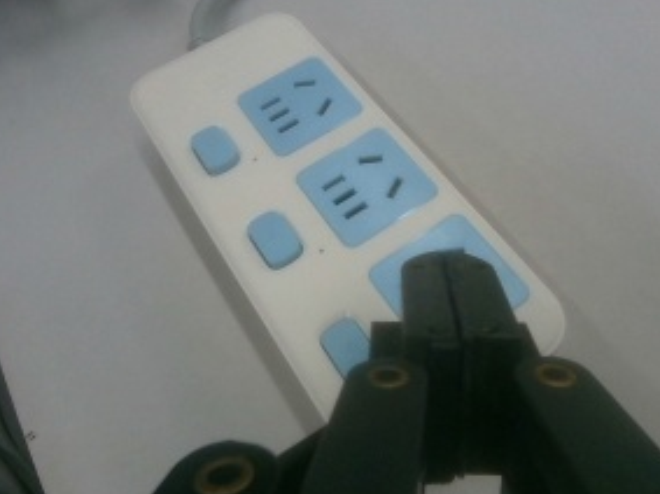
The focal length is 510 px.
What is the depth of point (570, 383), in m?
0.07
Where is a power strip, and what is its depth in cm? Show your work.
Location: (320, 196)
Opposite edges: (238, 283), (431, 161)
Apparent span = sqrt((431 - 238)^2 + (283 - 161)^2) = 228 px
Actual span ≈ 6.9 cm
Distance = focal length * actual span / apparent span = 510 * 6.9 / 228 = 15.4 cm
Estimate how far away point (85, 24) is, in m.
0.24
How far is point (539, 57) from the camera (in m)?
0.21
